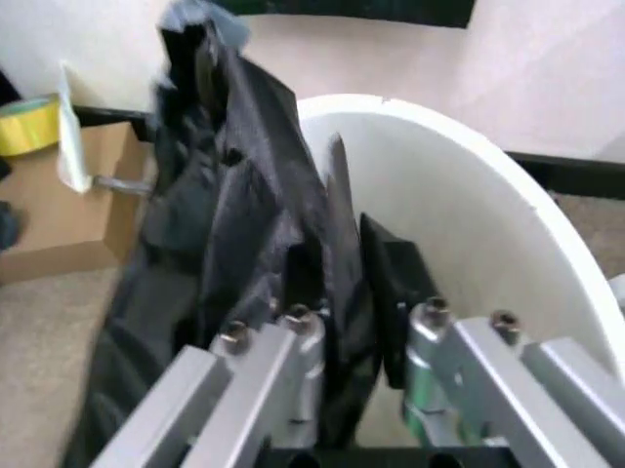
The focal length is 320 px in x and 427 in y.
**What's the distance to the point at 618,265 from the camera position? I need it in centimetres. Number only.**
43

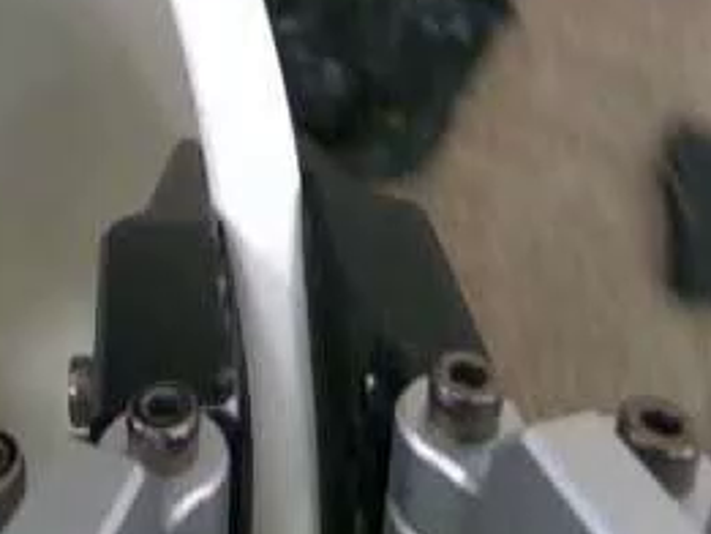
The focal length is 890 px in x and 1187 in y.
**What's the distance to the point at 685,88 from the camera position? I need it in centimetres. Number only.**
41

